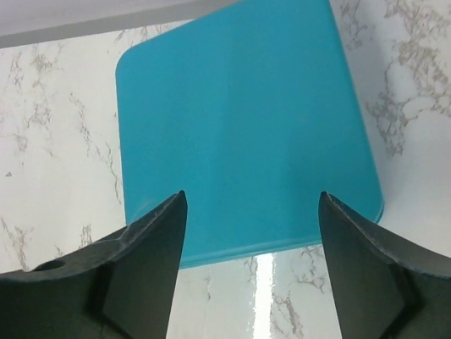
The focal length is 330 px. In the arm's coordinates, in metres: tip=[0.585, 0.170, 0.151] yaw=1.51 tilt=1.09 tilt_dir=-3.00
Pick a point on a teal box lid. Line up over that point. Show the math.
Teal box lid: pixel (239, 113)
Going straight down, the gripper lands at: (290, 208)
Error right in the image ≈ -0.034 m
Error up in the image ≈ 0.066 m
Image right, in the arm's axes = (cos(yaw), sin(yaw)) = (cos(1.51), sin(1.51)) = (0.061, 0.998)
Image up, in the arm's axes = (-sin(yaw), cos(yaw)) = (-0.998, 0.061)
Move = error right * image right + error up * image up = -0.034 * (0.061, 0.998) + 0.066 * (-0.998, 0.061) = (-0.068, -0.030) m
Target = tip + move = (0.585, 0.170) + (-0.068, -0.030) = (0.517, 0.140) m
Length of the move = sqrt((-0.068)^2 + (-0.030)^2) = 0.074 m
Lined up before moving (within 0.02 m)? 0.074 >= 0.02, so no
